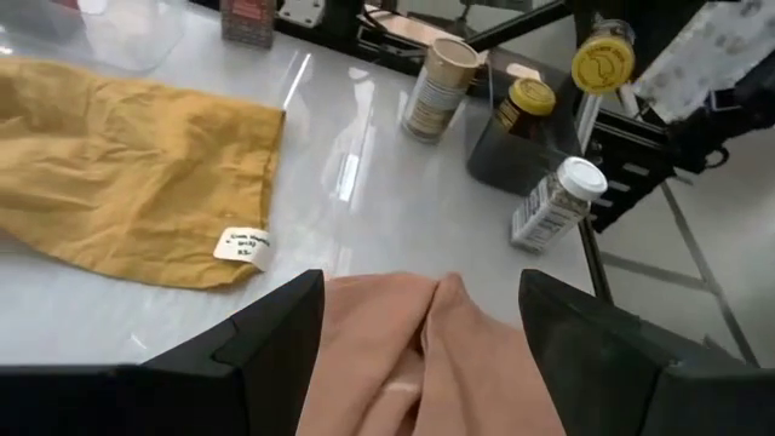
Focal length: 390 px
**Cropping away the half of the image with the lid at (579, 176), which half would be kept, left or right?**
left

**For someone looking through this camera's viewfinder, is the lid on their left or right?**
right

**Where should a robot be, left or right of the white-lidded jar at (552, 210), to push it away from the side edge of the picture it's nearest?**
right

